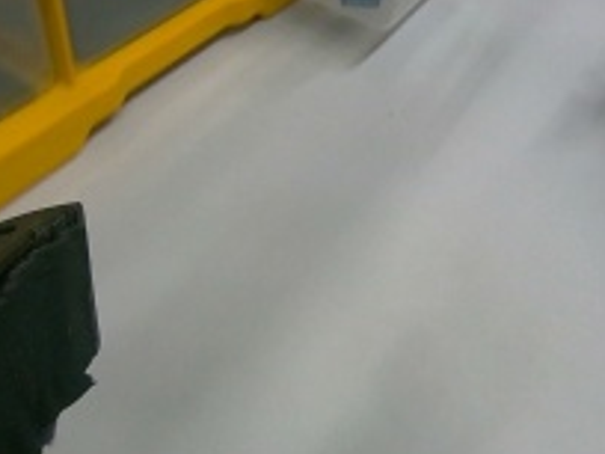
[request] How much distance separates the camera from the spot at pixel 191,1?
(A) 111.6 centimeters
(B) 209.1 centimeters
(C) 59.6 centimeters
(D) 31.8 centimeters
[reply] (D) 31.8 centimeters
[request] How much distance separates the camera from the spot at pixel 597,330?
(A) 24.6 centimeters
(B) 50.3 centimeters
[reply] (A) 24.6 centimeters
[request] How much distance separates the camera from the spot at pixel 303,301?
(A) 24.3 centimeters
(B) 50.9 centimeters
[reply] (A) 24.3 centimeters
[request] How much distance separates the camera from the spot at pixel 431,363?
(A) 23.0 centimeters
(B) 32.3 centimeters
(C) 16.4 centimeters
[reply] (A) 23.0 centimeters
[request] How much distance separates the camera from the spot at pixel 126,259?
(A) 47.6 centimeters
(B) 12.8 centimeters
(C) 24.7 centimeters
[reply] (C) 24.7 centimeters
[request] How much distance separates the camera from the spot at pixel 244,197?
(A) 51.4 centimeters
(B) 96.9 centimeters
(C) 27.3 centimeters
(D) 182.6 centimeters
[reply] (C) 27.3 centimeters
